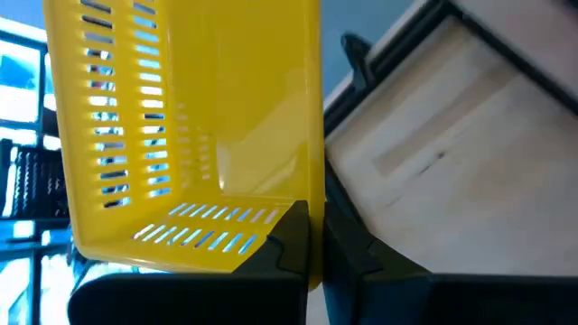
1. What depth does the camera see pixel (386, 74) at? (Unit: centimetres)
35 centimetres
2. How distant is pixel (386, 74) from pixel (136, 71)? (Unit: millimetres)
274 millimetres
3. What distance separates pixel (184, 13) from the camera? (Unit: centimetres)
18 centimetres
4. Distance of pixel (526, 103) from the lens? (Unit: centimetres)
25 centimetres
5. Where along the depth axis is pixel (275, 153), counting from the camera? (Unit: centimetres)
18 centimetres
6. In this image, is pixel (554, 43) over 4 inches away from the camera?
yes
